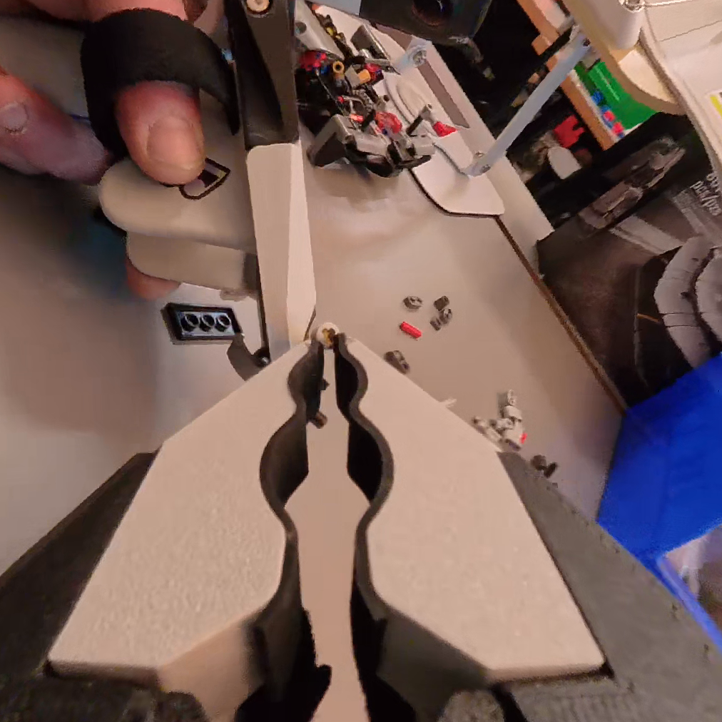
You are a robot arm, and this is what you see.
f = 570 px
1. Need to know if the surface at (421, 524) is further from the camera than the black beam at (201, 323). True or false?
False.
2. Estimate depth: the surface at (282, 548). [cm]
Its depth is about 7.5 centimeters.
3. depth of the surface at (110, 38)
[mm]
153 millimeters, roughly.
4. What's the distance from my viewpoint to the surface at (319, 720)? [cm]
It's about 18.1 centimeters away.
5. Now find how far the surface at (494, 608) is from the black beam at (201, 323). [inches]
About 7.5 inches, straight-line.
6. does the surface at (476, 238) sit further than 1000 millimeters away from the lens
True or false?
False.
